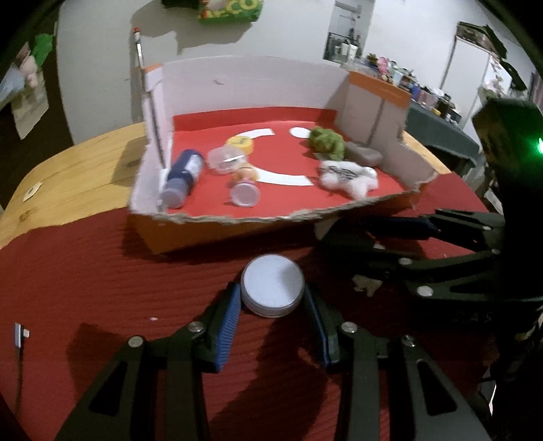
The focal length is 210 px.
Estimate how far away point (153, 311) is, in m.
0.111
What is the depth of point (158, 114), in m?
0.171
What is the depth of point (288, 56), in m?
0.949
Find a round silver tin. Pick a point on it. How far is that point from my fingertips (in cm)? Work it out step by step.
Where the fingertips would meet: pixel (271, 288), depth ≈ 13.1 cm
Round silver tin: pixel (272, 278), depth ≈ 12.5 cm
Ahead = object depth - fingertip depth = 12.5 - 13.1 = -0.6 cm
Right of the fingertips ≈ 0.0 cm
Down from the fingertips ≈ -0.8 cm
Straight-line distance = sqrt(ahead^2 + right^2 + down^2) = sqrt((-0.6)^2 + 0.0^2 + (-0.8)^2) = 1.0 cm
